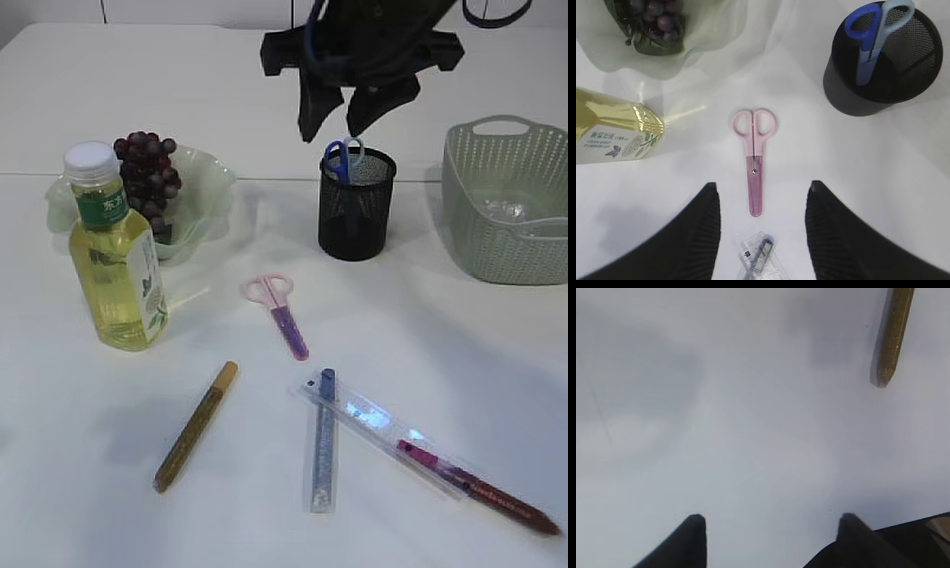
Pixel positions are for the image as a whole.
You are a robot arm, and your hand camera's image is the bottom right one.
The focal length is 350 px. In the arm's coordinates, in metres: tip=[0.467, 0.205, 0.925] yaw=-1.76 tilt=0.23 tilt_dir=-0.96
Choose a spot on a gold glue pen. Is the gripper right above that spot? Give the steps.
Gold glue pen: at (894, 334)
Spot straight below the gripper: (737, 446)
Error right in the picture ≈ 0.118 m
Error up in the picture ≈ 0.085 m
Picture right, in the arm's axes = (cos(yaw), sin(yaw)) = (cos(-1.76), sin(-1.76)) = (-0.188, -0.982)
Picture up, in the arm's axes = (-sin(yaw), cos(yaw)) = (0.982, -0.188)
Move = error right × picture right + error up × picture up = 0.118 × (-0.188, -0.982) + 0.085 × (0.982, -0.188) = (0.061, -0.132) m
New position = tip + move = (0.467, 0.205) + (0.061, -0.132) = (0.528, 0.073) m
Distance to move = √(0.061² + (-0.132)²) = 0.145 m
Lined up (within 0.02 m)? 0.145 ≥ 0.02, so no
